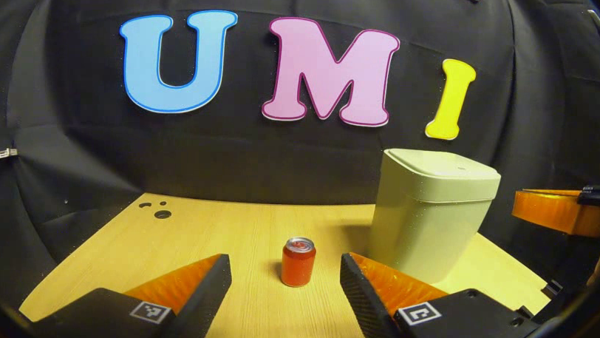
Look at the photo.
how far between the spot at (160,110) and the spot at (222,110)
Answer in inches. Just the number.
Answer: 6.9
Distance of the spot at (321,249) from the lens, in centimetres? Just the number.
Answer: 55.5
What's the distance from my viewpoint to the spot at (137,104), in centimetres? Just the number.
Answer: 52.2
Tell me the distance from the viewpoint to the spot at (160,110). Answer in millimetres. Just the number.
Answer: 544
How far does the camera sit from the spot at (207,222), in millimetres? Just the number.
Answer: 620
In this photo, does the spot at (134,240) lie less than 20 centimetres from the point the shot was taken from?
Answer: no
